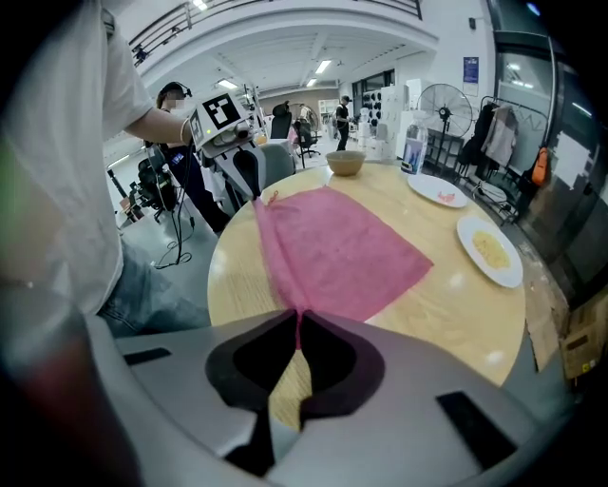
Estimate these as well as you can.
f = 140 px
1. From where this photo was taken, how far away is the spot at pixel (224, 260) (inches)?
8.4in
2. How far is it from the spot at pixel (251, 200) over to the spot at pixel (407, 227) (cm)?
28.4cm
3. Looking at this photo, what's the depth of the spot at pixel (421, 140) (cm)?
25.1cm
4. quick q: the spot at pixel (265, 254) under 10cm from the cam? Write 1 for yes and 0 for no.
0
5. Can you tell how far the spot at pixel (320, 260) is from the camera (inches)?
7.4in
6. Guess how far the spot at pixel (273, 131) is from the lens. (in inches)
61.8in
